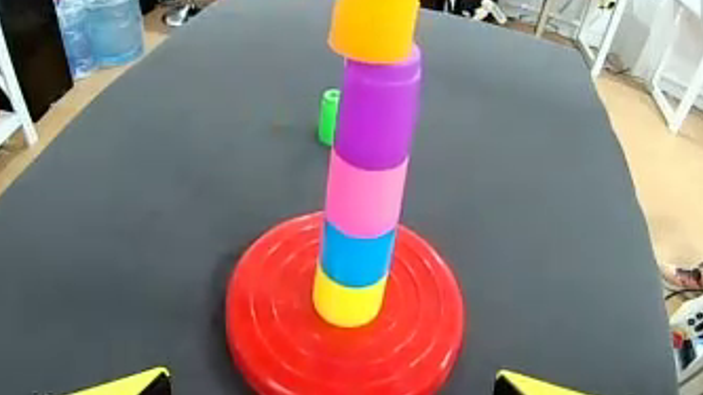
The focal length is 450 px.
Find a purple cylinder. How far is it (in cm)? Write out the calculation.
Pixel: (378, 100)
Opposite edges: (339, 101), (417, 112)
Apparent size = sqrt((417 - 339)^2 + (112 - 101)^2) = 79 px
True size ≈ 3.4 cm
Depth = focal length * true size / apparent size = 450 * 3.4 / 79 = 19.4 cm
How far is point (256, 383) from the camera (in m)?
0.267
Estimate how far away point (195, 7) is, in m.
2.264
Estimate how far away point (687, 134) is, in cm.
202.5
